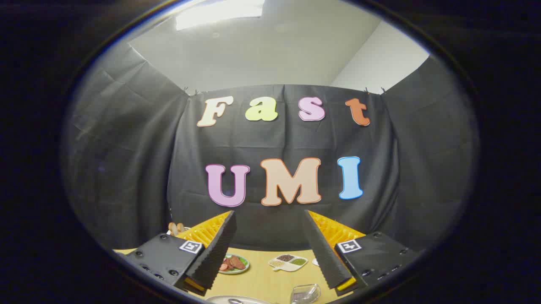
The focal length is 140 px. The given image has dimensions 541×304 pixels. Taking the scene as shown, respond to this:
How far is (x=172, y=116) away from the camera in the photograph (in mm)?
914

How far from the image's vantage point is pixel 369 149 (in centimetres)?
80.3

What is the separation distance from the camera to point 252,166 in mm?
830

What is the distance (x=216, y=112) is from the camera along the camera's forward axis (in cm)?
98.1

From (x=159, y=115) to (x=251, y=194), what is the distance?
1.029m

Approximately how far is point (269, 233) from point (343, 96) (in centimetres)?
128.5

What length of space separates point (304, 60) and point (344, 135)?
82.64 inches

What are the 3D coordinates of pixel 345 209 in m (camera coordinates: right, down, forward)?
(0.442, 0.364, 0.712)

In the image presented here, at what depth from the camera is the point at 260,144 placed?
2.864 feet

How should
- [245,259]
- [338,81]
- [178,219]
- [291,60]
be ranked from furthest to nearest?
[338,81] → [291,60] → [178,219] → [245,259]

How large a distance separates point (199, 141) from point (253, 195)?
592 mm

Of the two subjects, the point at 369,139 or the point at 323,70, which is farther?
the point at 323,70

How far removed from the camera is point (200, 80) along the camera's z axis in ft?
6.763

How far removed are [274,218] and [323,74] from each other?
114.92 inches

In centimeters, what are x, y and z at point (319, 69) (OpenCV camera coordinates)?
(89.5, -195.9, 203.7)

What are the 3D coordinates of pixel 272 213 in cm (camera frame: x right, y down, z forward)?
(-0.3, 37.6, 74.4)

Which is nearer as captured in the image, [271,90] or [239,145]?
[239,145]

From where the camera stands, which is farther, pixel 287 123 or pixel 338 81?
pixel 338 81

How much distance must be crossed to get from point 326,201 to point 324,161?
280 mm

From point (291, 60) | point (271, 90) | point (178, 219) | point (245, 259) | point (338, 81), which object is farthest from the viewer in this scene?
point (338, 81)

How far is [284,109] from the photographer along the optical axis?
93.4 cm

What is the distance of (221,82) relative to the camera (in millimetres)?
2246

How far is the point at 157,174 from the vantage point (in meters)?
0.756
